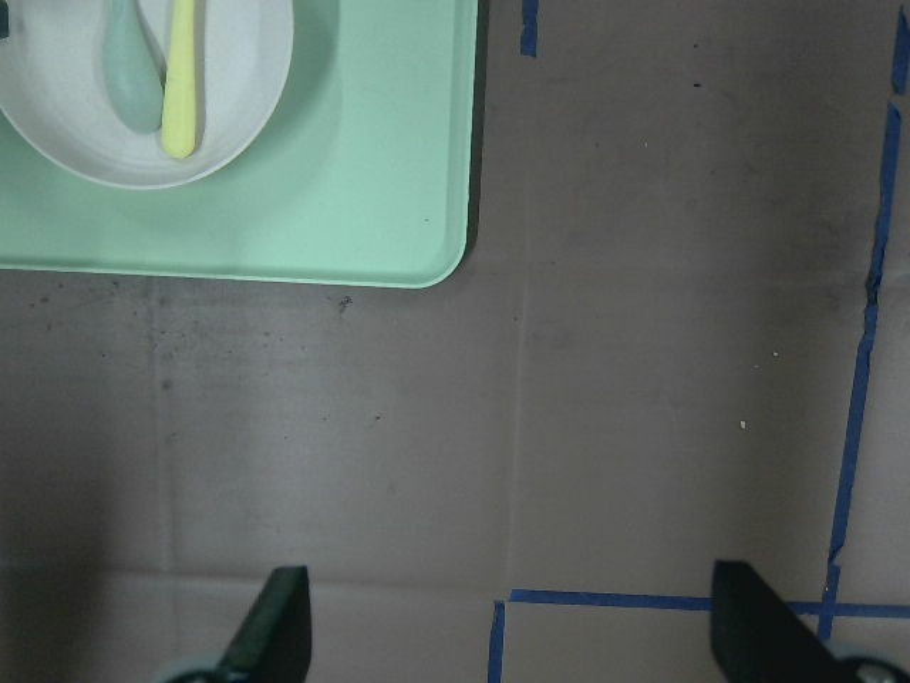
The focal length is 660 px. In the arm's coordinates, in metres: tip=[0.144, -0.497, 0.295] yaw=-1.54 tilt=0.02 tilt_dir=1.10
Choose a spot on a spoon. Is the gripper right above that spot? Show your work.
Spoon: at (131, 71)
Going straight down, the gripper lands at: (488, 388)
Offset right in the picture ≈ -0.221 m
Offset up in the picture ≈ 0.211 m
Picture right, in the arm's axes = (cos(yaw), sin(yaw)) = (cos(-1.54), sin(-1.54)) = (0.031, -1.000)
Picture up, in the arm's axes = (-sin(yaw), cos(yaw)) = (1.000, 0.031)
Move = offset right * picture right + offset up * picture up = -0.221 * (0.031, -1.000) + 0.211 * (1.000, 0.031) = (0.204, 0.228) m
Goal = tip + move = (0.144, -0.497) + (0.204, 0.228) = (0.348, -0.269) m
Distance to move = sqrt(0.204^2 + 0.228^2) = 0.306 m
Lined up (within 0.02 m)? 0.306 >= 0.02, so no
